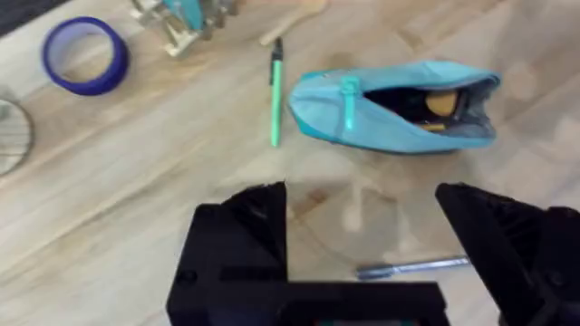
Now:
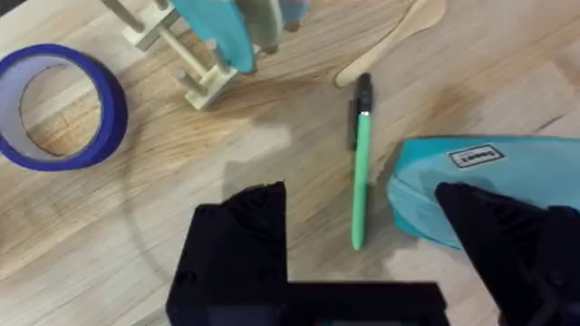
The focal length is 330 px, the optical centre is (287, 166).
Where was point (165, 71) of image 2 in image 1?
[155, 38]
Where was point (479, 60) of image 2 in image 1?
[350, 31]
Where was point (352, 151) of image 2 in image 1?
[270, 86]
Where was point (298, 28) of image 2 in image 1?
[237, 14]
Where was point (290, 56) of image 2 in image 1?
[232, 29]
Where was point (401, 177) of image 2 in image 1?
[296, 91]
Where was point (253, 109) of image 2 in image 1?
[208, 60]
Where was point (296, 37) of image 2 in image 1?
[236, 18]
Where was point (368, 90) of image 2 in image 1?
[280, 47]
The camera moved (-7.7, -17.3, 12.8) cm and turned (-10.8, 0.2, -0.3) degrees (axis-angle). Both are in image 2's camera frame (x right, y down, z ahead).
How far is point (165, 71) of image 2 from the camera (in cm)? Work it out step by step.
Same point in image 1: (155, 38)
Lens distortion: small
Corrected for the turn = (155, 38) rotated by (10.8, -0.2, 0.3) degrees = (141, -41)
Parallax in y = -41 − 71 = -112 px
Pixels from centre = -41 − 166 = -207 px
Depth = (focal length × move down − pixels from centre × move ahead) ÷ parallax = (330 × (-17.3) − (-207) × 12.8) ÷ (-112) = (-5709 − (-2649.6)) ÷ (-112) = -3059.4 ÷ (-112) = 27.3 cm
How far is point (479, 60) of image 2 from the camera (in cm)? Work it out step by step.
Same point in image 1: (350, 31)
Lens distortion: small
Corrected for the turn = (350, 31) rotated by (10.8, -0.2, 0.3) degrees = (356, -48)
Parallax in x = 356 − 479 = -123 px
Pixels from centre = 356 − 287 = 69 px
Depth = (focal length × move right − pixels from centre × move ahead) ÷ parallax = (330 × (-7.7) − 69 × 12.8) ÷ (-123) = (-2541 − 883.2) ÷ (-123) = -3424.2 ÷ (-123) = 27.8 cm
